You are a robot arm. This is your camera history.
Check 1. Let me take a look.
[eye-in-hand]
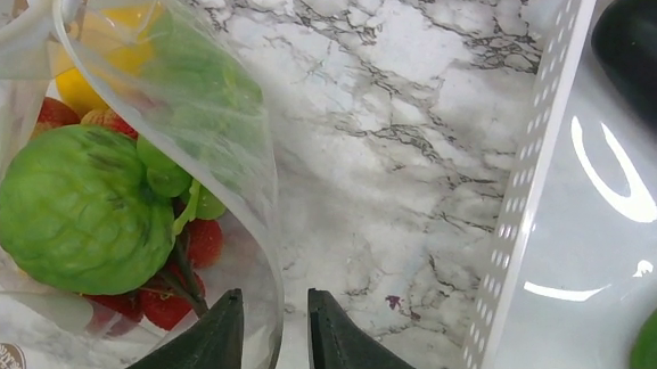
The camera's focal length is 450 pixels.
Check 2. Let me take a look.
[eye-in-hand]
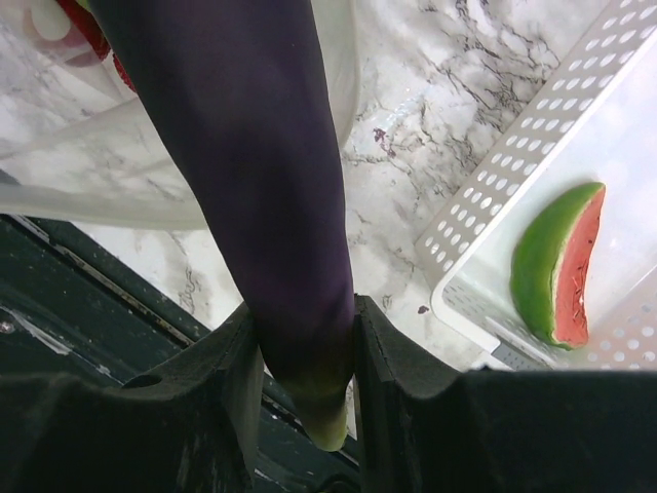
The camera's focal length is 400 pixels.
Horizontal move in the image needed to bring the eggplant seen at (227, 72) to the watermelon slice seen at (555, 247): right.
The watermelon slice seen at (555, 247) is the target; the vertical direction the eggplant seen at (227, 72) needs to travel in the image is down.
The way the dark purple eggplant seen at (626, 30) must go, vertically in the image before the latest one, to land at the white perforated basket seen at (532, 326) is down.
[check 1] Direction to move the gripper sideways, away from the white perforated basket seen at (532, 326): left.
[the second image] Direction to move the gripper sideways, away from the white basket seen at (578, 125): left.
